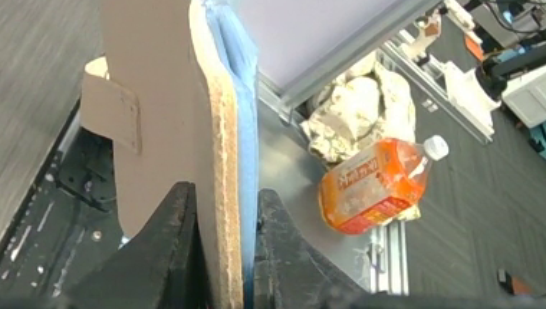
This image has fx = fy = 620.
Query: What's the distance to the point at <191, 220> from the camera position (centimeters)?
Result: 11.6
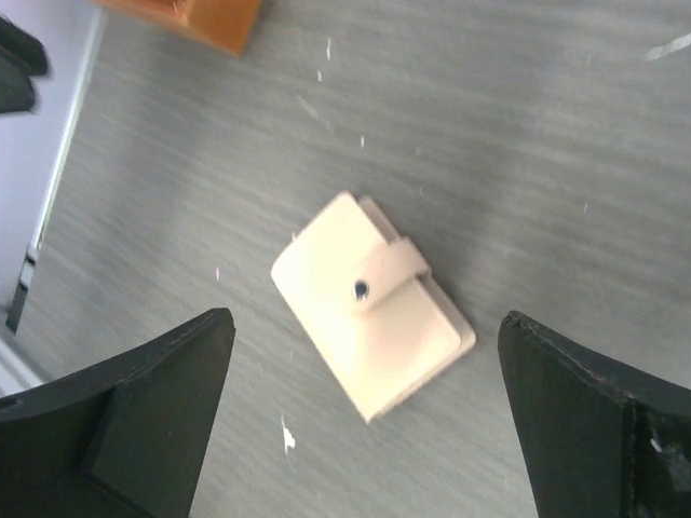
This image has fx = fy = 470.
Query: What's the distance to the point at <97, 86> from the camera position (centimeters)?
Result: 41.7
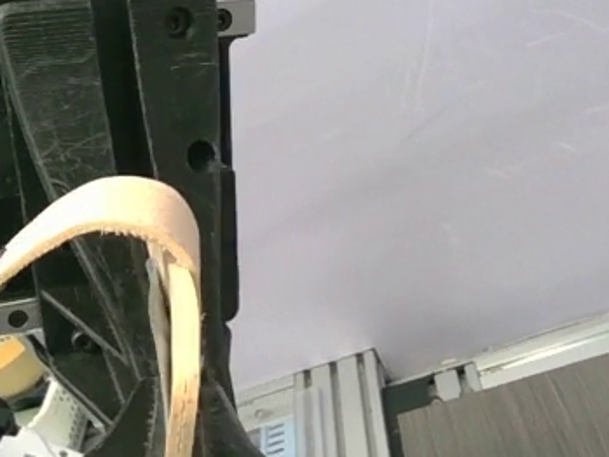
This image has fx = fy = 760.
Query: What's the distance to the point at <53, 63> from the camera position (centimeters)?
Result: 17.0
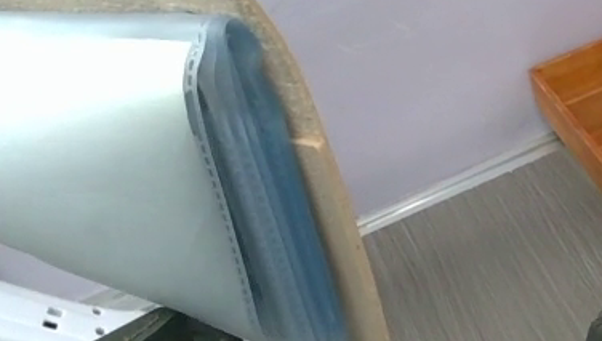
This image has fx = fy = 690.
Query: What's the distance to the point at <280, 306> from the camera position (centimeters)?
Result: 11.6
